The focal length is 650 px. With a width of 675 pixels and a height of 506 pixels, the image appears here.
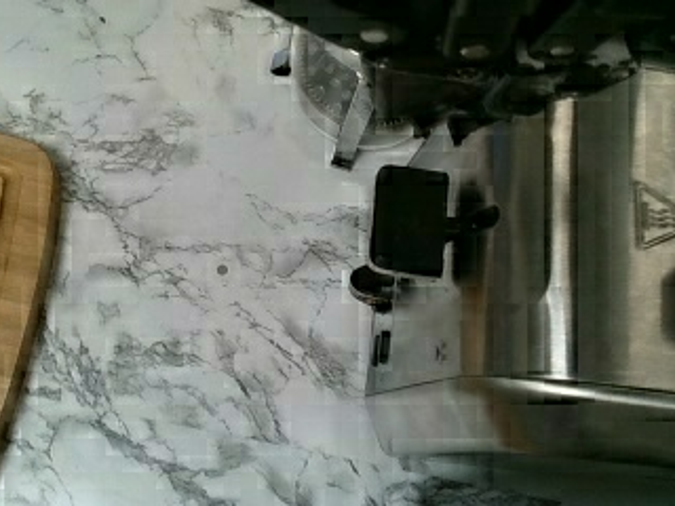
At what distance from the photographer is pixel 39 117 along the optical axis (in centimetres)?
37.7

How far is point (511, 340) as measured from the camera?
0.678 feet

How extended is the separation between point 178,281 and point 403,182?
0.596 feet

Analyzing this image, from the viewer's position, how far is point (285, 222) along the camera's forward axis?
38.3 cm

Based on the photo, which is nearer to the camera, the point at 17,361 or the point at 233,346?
the point at 17,361

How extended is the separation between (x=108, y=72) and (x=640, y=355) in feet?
1.086

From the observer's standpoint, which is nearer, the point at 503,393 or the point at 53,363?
the point at 503,393

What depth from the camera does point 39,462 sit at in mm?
329

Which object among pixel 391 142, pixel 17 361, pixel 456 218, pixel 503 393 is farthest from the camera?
pixel 391 142

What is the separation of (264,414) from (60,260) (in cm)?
14.1

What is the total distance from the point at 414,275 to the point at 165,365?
18.4 cm

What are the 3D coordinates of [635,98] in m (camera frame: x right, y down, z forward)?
(0.097, -0.050, 0.213)

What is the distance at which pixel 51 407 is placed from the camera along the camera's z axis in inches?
13.24

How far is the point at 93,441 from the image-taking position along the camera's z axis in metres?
0.336

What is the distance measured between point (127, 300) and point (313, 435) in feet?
0.412

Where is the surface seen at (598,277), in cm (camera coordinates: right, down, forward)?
(7.9, 0.7, 20.0)

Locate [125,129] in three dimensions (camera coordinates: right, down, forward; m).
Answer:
(-0.125, -0.073, 0.382)

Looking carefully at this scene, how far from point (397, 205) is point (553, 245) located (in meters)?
0.053

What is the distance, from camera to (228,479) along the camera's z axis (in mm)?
341

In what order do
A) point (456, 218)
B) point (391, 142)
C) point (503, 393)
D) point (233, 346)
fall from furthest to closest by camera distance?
point (391, 142), point (233, 346), point (456, 218), point (503, 393)

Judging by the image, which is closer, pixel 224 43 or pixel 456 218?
pixel 456 218

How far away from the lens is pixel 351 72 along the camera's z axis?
1.207 ft

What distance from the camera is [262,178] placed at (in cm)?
38.7
